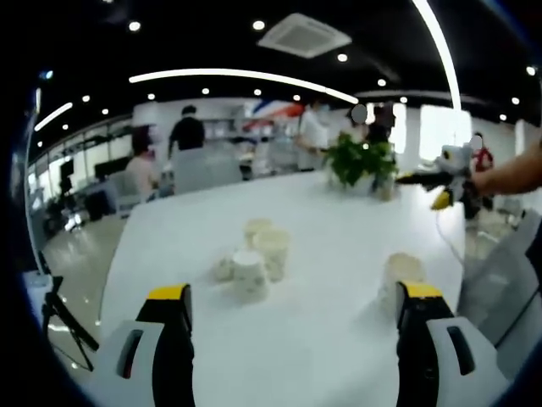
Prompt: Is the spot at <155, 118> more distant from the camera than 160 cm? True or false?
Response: true

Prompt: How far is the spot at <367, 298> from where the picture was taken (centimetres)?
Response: 28.0 cm

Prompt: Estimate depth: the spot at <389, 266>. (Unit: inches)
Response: 9.1 in

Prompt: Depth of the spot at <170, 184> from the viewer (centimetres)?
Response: 209.9 cm

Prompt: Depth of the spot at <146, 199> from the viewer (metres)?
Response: 1.595 m

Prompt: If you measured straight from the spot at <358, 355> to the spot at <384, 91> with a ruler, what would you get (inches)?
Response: 215.0 in

